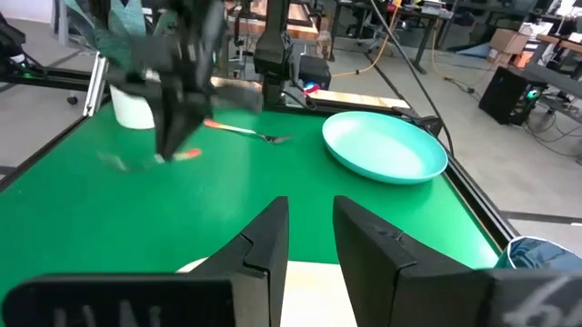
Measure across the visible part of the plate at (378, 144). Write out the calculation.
Real size ≈ 23.3 cm
Edge pixels: (323, 131), (446, 166)
Size in pixels = √((446 - 323)² + (166 - 131)²) = 128 px
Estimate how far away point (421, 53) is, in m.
3.76
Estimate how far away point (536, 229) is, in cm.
163.8
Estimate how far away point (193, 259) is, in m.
0.35
